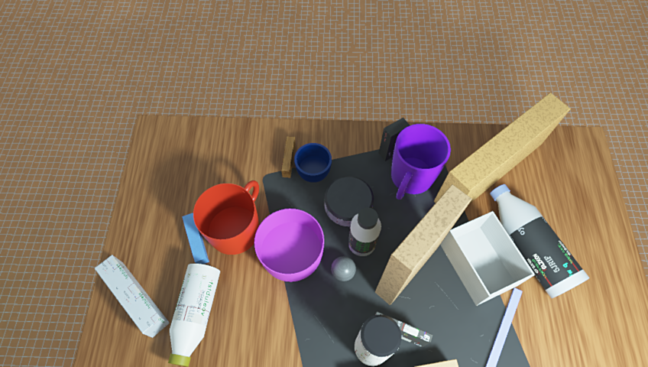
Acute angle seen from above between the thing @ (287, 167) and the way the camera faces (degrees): 6°
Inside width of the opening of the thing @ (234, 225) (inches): 3.7 inches
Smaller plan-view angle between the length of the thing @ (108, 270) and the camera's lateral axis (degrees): 46°
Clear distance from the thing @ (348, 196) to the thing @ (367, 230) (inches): 0.3 inches
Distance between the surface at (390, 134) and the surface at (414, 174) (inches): 3.3 inches
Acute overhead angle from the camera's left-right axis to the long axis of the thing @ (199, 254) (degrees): 68°
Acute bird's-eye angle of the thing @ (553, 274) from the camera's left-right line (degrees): 64°
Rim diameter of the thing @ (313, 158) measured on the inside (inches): 2.3 inches
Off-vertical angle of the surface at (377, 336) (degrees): 90°
